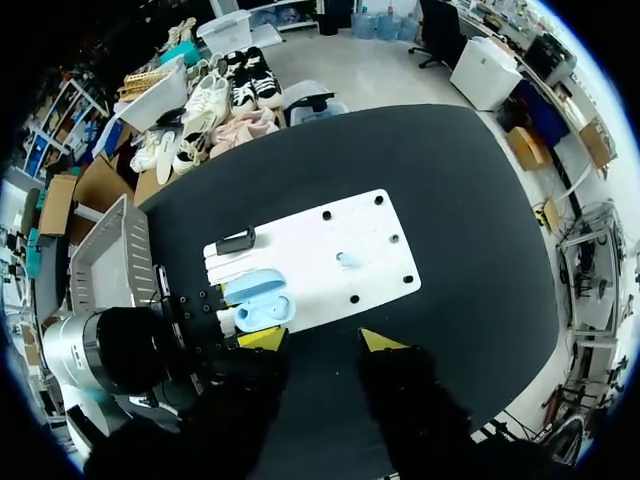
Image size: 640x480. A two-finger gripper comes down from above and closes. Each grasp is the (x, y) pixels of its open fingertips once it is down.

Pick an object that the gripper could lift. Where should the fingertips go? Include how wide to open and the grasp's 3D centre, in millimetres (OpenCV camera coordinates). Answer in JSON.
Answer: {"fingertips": [[337, 270], [350, 247]], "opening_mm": 36, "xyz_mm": [26, 11, 281]}

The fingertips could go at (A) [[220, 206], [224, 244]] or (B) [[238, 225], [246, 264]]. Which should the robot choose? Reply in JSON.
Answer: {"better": "B", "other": "finger_hits_object"}

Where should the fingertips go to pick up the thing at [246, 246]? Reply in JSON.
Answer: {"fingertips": [[238, 231], [244, 258]]}

